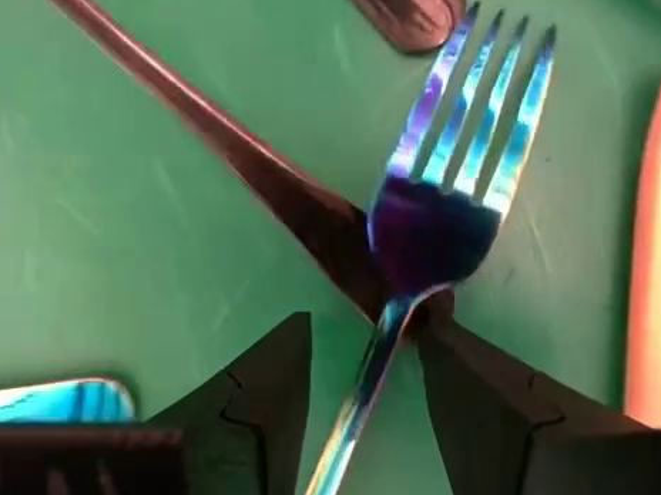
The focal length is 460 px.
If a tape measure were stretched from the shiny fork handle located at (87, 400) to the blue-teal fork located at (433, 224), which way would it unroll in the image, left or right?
Right
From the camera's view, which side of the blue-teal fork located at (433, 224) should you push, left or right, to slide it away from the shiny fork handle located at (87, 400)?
Left
